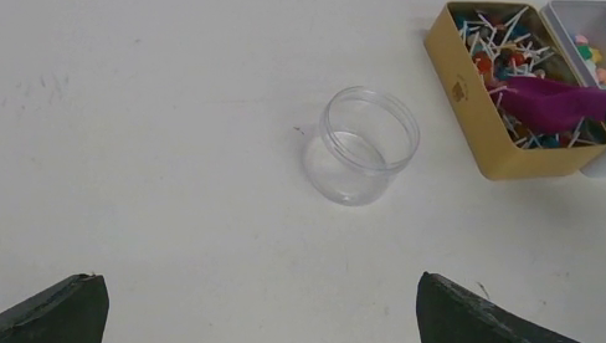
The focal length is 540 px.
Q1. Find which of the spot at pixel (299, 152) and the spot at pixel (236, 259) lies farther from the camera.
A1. the spot at pixel (299, 152)

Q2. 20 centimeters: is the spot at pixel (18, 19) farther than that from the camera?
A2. yes

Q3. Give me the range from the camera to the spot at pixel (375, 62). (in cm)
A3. 58.6 centimeters

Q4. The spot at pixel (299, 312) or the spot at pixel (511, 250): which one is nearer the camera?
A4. the spot at pixel (299, 312)

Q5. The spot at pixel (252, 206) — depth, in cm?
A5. 45.3 centimeters

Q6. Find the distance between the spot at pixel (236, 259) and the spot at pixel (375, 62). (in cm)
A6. 27.7 centimeters

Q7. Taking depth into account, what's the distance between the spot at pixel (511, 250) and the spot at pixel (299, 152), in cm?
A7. 21.1 centimeters

